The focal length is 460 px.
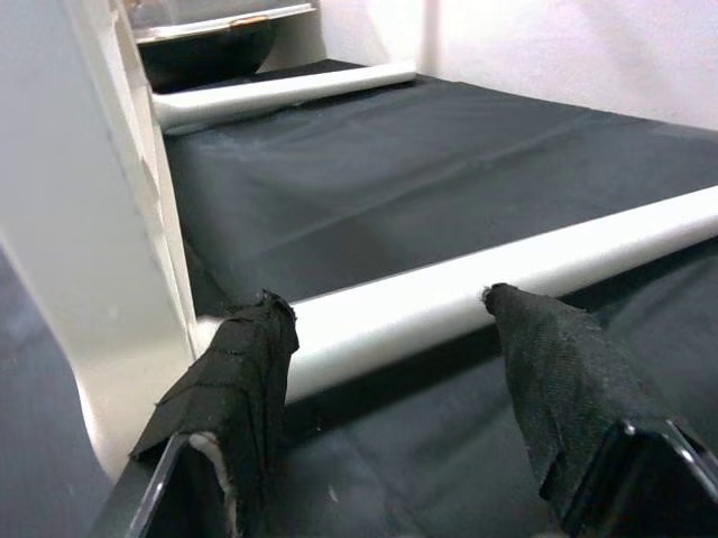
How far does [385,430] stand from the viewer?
0.623 ft

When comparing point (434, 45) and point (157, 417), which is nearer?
point (157, 417)

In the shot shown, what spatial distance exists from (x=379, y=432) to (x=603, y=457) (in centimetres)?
13.7

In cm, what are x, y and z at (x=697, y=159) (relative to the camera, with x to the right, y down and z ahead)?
(30.4, -9.7, 40.4)

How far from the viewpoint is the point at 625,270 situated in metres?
0.263

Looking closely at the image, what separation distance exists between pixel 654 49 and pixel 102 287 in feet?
2.020

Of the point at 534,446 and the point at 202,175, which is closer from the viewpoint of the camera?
the point at 534,446

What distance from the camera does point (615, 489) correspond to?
0.064 metres

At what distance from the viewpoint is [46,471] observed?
0.608 ft

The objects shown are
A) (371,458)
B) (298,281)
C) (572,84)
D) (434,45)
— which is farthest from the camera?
(434,45)

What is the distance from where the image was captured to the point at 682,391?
196mm

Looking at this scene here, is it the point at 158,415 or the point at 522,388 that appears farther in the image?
the point at 522,388

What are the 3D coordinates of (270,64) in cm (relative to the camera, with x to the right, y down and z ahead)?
(-17.2, -39.8, 88.7)

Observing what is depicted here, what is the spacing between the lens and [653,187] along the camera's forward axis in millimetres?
364

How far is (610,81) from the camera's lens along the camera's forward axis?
560 millimetres

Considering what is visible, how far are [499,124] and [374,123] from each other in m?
0.150

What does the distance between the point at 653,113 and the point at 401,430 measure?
1.740 feet

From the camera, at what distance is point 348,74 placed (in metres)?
0.679

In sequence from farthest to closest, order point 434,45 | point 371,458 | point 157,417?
point 434,45, point 371,458, point 157,417

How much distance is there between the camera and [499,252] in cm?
21.8

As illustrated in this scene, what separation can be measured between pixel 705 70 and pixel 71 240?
0.606m

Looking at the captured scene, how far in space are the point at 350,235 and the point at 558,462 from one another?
270mm

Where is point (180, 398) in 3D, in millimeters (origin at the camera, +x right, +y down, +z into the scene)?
(-26, 19, 66)
